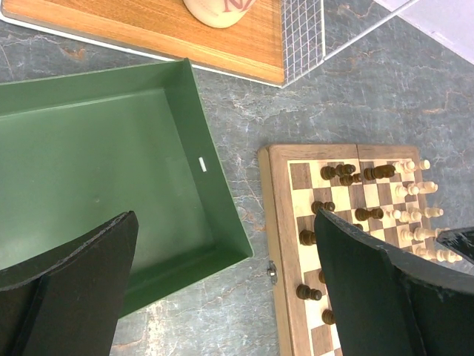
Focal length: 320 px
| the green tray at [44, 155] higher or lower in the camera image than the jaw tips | higher |
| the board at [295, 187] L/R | right |
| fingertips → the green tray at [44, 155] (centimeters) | 19.9 |
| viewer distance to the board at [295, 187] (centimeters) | 36.4 |
